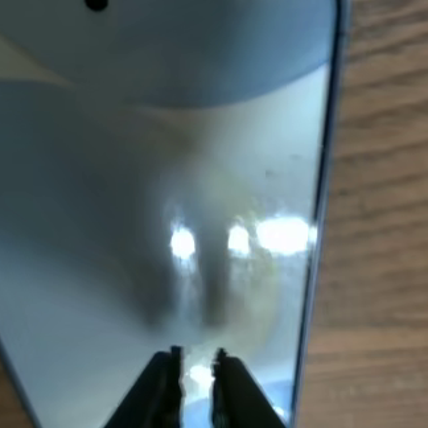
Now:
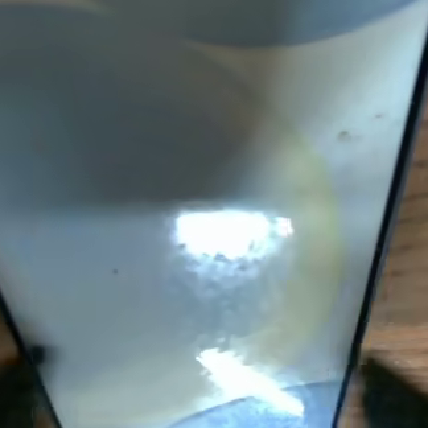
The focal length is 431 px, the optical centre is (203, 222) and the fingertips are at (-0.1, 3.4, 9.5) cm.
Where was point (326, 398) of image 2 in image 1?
[282, 398]
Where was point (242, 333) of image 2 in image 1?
[199, 341]
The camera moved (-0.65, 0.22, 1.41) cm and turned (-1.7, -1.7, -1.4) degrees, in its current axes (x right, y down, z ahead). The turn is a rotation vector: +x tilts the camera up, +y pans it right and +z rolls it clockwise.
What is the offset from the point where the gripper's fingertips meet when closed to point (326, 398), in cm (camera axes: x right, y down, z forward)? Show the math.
Match in image 1: (282, 398)
Lens distortion: small
Without the rotation = (282, 398) rotated by (1.7, 1.7, 1.4) degrees = (290, 386)
Shift in x = 290 - 326 = -36 px
Pixels from centre = 290 - 203 = 87 px
Depth = (focal length · move right - pixels from centre · move ahead) / shift = (431 · (-0.65) - 87 · 1.41) / (-36) = (-280.15 - 122.67) / (-36) = -402.82 / (-36) = 11.2 cm
Right of the camera = (x - centre x) · depth / focal length = (326 - 203) · 11.2 / 431 = 3.2 cm
Down from the camera = (y - centre y) · depth / focal length = (398 - 222) · 11.2 / 431 = 4.6 cm
Offset = (right, down, depth) - fingertips = (3.2, 4.6, 11.2) - (-0.1, 3.4, 9.5) = (3.3, 1.2, 1.7) cm
Between the fingers? no
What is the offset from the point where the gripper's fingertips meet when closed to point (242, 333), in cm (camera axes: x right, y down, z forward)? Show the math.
Match in image 1: (199, 341)
Lens distortion: small
Without the rotation = (199, 341) rotated by (1.7, 1.7, 1.4) degrees = (209, 327)
Shift in x = 209 - 242 = -33 px
Pixels from centre = 209 - 203 = 6 px
Depth = (focal length · move right - pixels from centre · move ahead) / shift = (431 · (-0.65) - 6 · 1.41) / (-33) = (-280.15 - 8.46) / (-33) = -288.61 / (-33) = 8.7 cm
Right of the camera = (x - centre x) · depth / focal length = (242 - 203) · 8.7 / 431 = 0.8 cm
Down from the camera = (y - centre y) · depth / focal length = (333 - 222) · 8.7 / 431 = 2.2 cm
Offset = (right, down, depth) - fingertips = (0.8, 2.2, 8.7) - (-0.1, 3.4, 9.5) = (0.9, -1.2, -0.8) cm
Between the fingers? maybe
